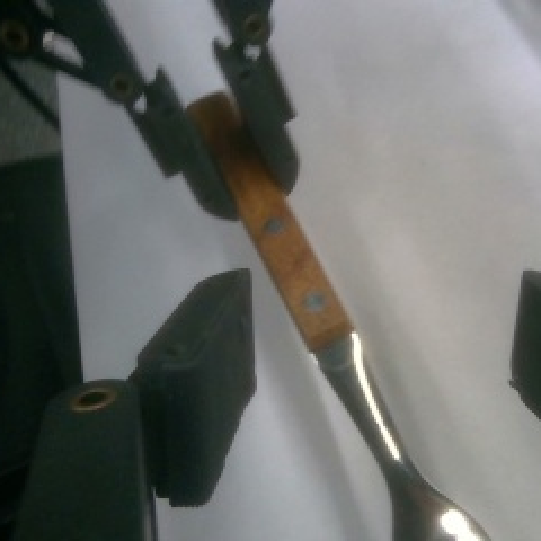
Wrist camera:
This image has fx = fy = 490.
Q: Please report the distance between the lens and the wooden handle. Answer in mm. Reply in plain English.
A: Seen from the camera, the wooden handle lies at a depth of 139 millimetres.
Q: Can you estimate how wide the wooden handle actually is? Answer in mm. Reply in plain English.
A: In reality, the wooden handle is 13 millimetres wide.
